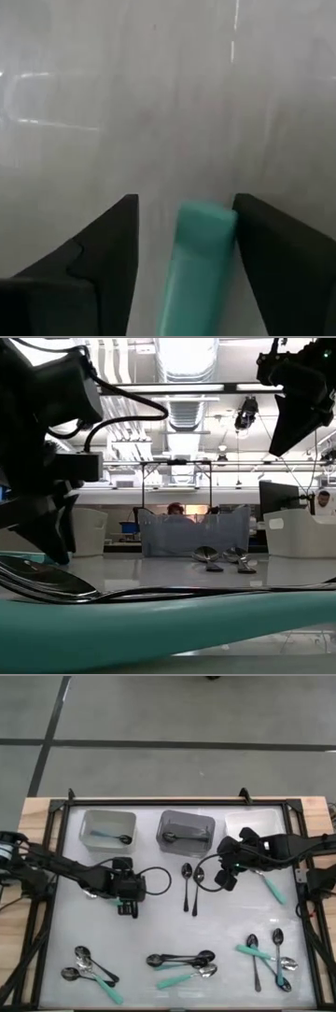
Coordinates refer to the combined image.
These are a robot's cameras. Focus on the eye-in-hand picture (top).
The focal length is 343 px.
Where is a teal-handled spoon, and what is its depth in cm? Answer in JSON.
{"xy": [197, 266], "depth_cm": 9.1}
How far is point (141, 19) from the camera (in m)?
0.103
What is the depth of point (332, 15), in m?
0.085
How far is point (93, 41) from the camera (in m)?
0.109
